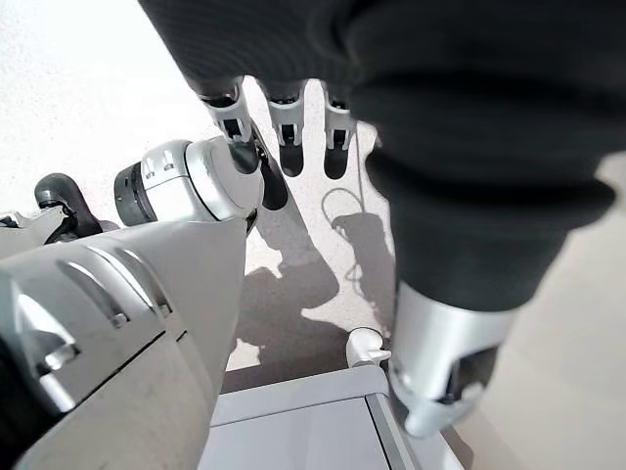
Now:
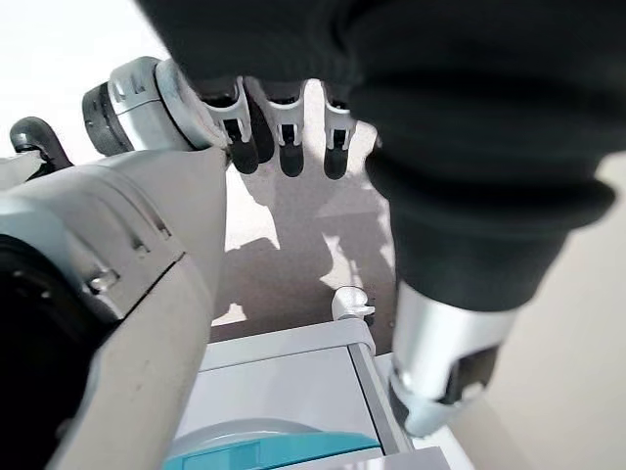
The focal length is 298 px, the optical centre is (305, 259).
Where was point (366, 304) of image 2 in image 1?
[381, 347]
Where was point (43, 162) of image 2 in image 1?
[65, 216]
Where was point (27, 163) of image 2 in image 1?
[50, 219]
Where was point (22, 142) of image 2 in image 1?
[46, 198]
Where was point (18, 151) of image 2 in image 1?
[41, 207]
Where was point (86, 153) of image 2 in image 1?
[107, 206]
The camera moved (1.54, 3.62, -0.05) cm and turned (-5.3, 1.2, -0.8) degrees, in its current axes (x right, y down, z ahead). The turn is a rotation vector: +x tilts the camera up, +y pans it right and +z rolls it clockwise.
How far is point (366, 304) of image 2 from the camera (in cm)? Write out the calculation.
In image 1: (381, 347)
Lens distortion: small
Without the rotation = (381, 347) rotated by (5.3, -1.2, 0.8) degrees = (372, 318)
Disparity in y = 318 - 304 = 14 px
Pixels from centre = 318 - 259 = 59 px
Depth = (focal length * move down - pixels from centre * move ahead) / disparity = (298 * 3.62 - 59 * (-0.05)) / 14 = (1078.76 - (-2.95)) / 14 = 1081.71 / 14 = 77.3 cm
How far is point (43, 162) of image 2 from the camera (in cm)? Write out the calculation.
In image 1: (65, 216)
Lens distortion: too large to triangulate
Estimated depth ≈ 53.8 cm
